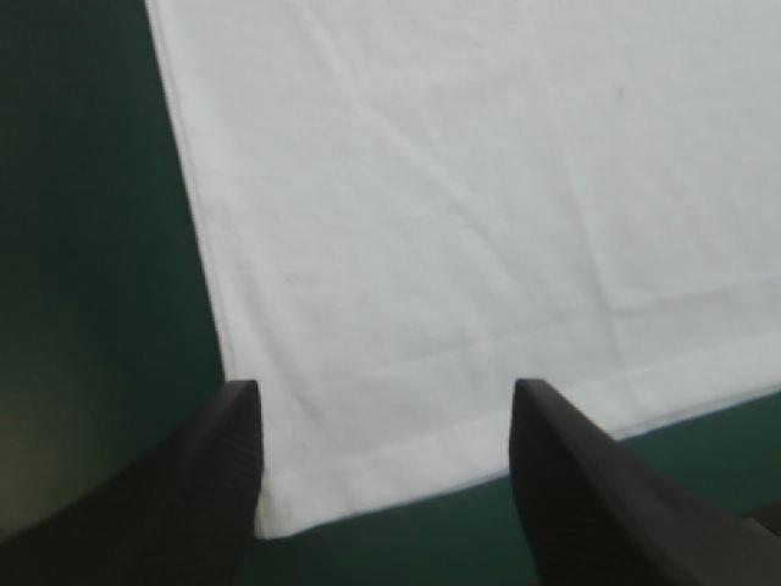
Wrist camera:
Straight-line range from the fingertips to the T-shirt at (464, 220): 15 centimetres.
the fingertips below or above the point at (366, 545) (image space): Above.
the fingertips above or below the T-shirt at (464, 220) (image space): Below.
